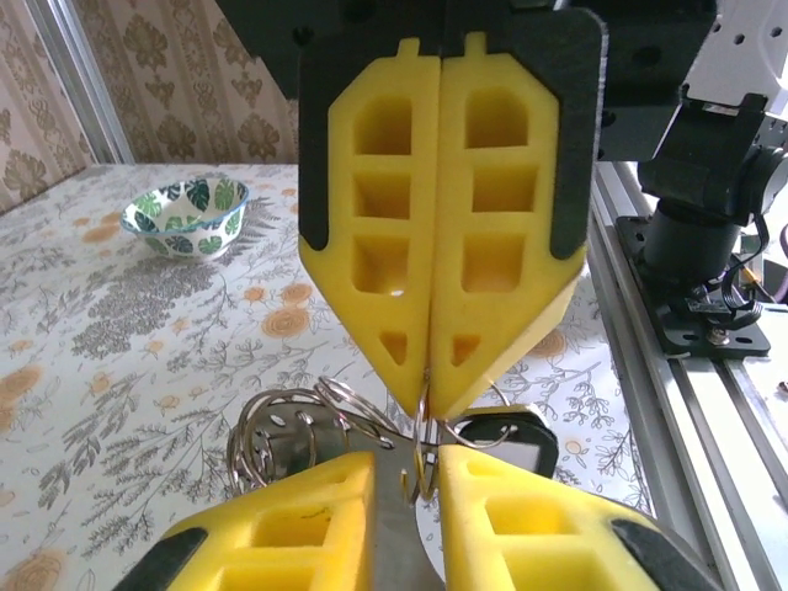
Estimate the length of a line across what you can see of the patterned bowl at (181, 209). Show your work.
Actual size ≈ 11.5 cm
Edge pixels: (121, 219), (241, 219)
Size in the image = 241 - 121 = 120 px
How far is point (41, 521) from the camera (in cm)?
26.6
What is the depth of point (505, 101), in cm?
8.0
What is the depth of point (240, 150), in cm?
75.1
